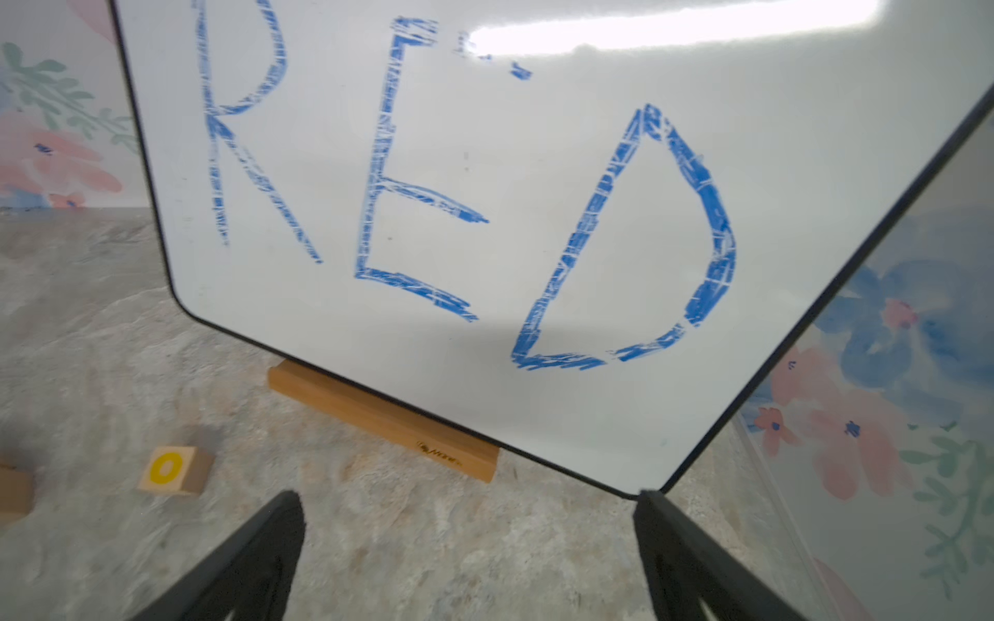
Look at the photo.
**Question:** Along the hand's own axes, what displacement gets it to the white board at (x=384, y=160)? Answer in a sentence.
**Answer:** The hand-frame displacement from the fingertips to the white board at (x=384, y=160) is 5.4 centimeters left, 7.0 centimeters up and 15.2 centimeters forward.

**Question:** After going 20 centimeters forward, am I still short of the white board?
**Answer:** no

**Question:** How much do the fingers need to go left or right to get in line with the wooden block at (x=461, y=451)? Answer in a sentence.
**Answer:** The lateral move that lines the hand up with the wooden block at (x=461, y=451) is 1.2 centimeters left.

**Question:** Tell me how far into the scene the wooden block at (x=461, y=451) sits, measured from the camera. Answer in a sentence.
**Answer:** The wooden block at (x=461, y=451) lies at roughly 25.8 centimeters from the camera.

